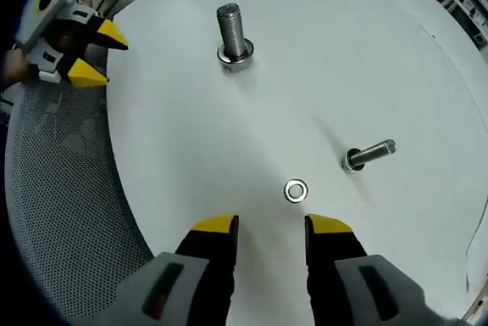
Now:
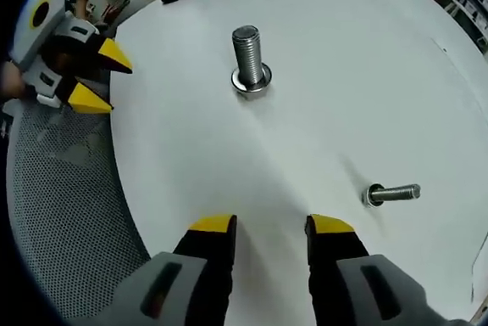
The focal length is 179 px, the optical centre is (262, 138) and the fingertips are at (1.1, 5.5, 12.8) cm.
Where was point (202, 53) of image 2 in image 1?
[193, 34]
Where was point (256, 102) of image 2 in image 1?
[240, 73]
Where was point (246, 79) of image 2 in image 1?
[231, 52]
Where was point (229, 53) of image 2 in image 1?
[216, 32]
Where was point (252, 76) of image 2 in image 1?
[236, 49]
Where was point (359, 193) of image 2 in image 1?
[339, 159]
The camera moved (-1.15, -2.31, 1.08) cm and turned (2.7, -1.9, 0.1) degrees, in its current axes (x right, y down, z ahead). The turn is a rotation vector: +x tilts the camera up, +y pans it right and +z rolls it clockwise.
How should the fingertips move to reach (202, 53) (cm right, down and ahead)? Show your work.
In image 1: (193, 34)
Lens distortion: too large to triangulate
Depth by eye ≈ 19.4 cm
Right of the camera ≈ -7.3 cm
Down from the camera ≈ -10.5 cm
Offset = (right, down, depth) − fingertips = (-7.3, -10.5, 19.4) − (1.1, 5.5, 12.8) = (-8.4, -16.0, 6.6) cm
Between the fingers? no
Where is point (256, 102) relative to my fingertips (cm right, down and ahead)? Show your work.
In image 1: (240, 73)
Lens distortion: too large to triangulate
Depth by eye ≈ 16.6 cm
Right of the camera = (x − centre x) × depth / focal length = (256 − 262) × 16.6 / 179 = -0.6 cm
Down from the camera = (y − centre y) × depth / focal length = (102 − 138) × 16.6 / 179 = -3.3 cm
Offset = (right, down, depth) − fingertips = (-0.6, -3.3, 16.6) − (1.1, 5.5, 12.8) = (-1.7, -8.8, 3.8) cm
Between the fingers? no
